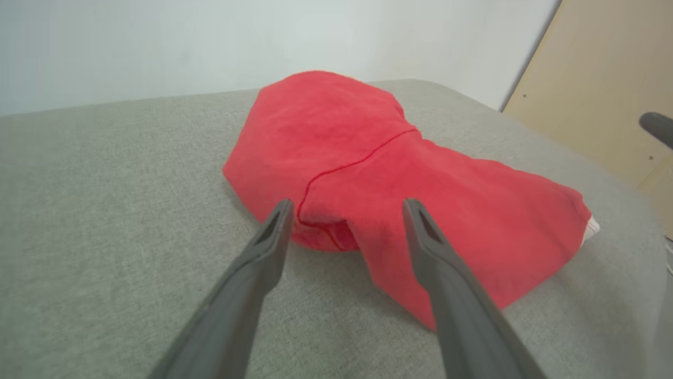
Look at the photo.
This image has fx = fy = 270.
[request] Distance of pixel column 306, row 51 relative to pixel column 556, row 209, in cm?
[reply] Roughly 52.6 cm
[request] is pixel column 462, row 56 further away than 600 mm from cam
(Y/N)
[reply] Y
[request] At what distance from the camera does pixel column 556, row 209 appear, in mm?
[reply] Roughly 236 mm
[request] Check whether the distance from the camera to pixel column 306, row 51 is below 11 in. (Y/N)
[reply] N
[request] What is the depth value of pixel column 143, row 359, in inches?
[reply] Roughly 4.4 in
